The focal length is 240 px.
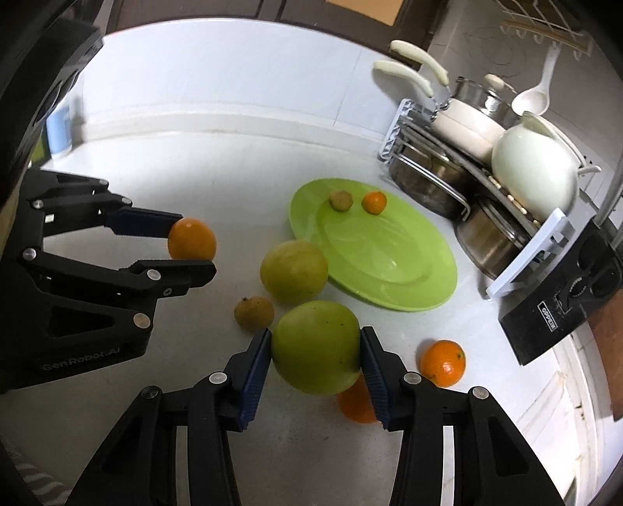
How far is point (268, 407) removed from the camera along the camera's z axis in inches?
5.38

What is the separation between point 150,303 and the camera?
0.081 metres

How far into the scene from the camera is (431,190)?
38.6 centimetres

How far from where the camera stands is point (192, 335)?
0.502ft

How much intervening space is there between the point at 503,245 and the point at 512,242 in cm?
1.8

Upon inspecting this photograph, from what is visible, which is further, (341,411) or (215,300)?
(215,300)

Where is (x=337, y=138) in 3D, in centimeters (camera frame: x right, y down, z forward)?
(4.7, -28.2, 47.3)

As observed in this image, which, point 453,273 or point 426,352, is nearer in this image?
point 426,352

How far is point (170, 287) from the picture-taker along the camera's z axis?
0.099 m

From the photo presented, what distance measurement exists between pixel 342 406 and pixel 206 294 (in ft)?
0.436

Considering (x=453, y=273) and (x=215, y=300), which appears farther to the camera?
(x=453, y=273)

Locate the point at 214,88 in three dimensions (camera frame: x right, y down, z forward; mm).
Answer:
(-197, -349, 341)

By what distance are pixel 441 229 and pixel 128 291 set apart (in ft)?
1.428

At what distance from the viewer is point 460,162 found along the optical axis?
0.302 meters

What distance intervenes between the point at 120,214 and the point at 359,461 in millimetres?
218

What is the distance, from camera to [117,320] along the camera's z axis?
59mm

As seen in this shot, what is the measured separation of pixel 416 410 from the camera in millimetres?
57
